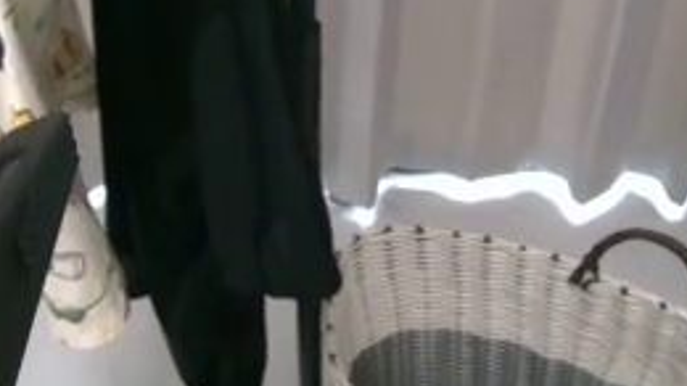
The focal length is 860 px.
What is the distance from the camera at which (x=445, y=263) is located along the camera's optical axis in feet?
3.19

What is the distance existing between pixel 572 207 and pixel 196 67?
53.33 inches

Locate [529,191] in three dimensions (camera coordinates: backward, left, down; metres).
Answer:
(-1.778, -0.384, -0.007)

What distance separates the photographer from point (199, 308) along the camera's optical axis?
0.74m

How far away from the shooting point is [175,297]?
73.6cm

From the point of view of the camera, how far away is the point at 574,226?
5.616 ft

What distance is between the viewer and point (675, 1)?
153.6 centimetres

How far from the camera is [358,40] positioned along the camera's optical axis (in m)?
1.51

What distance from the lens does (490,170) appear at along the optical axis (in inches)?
70.16

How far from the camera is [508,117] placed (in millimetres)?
1697

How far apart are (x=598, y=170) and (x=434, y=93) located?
0.38m

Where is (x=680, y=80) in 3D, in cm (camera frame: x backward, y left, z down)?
(-164.7, -64.8, -21.9)

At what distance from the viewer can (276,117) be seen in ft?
1.72

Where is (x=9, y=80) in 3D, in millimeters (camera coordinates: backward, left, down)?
(-532, 210, -71)

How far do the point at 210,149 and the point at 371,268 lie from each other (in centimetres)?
46.6
